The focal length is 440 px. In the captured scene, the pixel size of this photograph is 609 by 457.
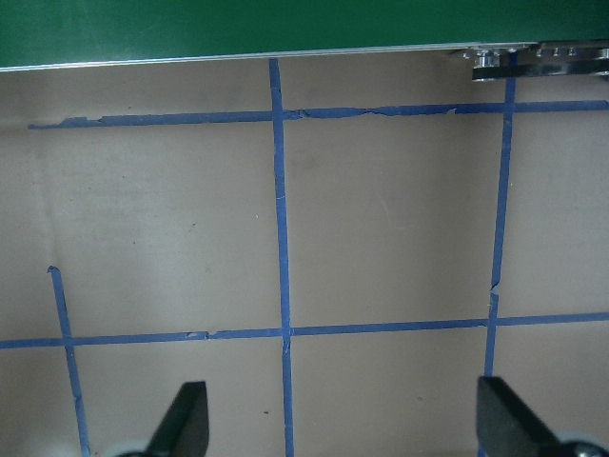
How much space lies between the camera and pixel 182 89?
0.440 metres

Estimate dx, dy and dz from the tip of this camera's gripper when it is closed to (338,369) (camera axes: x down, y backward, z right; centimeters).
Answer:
(10.9, -36.3, 2.6)

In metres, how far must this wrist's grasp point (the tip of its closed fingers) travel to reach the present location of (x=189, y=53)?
0.308

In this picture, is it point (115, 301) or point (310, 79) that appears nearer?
point (310, 79)

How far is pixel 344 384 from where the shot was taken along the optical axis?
20.80 inches

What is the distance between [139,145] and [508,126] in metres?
0.383

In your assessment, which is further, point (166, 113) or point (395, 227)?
point (395, 227)

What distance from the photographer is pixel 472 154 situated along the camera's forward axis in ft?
1.535

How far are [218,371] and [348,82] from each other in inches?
13.95

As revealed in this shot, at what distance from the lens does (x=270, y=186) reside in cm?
46.8

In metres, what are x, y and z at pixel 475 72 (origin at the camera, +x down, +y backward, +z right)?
(-0.144, -0.410, 0.156)

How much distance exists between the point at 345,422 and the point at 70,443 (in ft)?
1.099

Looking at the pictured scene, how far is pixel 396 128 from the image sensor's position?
0.458 metres

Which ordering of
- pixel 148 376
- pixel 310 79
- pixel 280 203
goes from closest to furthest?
pixel 310 79 < pixel 280 203 < pixel 148 376

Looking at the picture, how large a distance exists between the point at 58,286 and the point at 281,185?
0.883ft

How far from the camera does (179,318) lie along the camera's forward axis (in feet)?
1.640

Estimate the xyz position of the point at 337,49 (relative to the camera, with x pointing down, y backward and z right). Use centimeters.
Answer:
(-14.9, -36.8, 2.6)

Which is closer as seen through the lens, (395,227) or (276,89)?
(276,89)

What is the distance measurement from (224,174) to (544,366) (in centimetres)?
44.0

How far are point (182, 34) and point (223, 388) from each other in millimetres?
384

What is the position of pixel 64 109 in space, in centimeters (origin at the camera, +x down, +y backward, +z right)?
(-11.9, -44.0, -24.1)

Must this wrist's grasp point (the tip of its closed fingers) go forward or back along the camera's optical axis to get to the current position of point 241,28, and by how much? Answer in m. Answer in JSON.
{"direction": "forward", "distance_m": 0.203}

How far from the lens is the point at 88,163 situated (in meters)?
0.454

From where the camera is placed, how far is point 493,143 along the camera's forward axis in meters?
0.466

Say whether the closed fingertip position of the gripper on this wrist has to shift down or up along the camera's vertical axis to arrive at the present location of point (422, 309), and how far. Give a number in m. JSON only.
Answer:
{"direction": "down", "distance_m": 0.036}

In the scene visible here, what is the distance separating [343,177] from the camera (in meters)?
0.469

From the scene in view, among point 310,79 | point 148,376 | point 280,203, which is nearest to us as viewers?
point 310,79
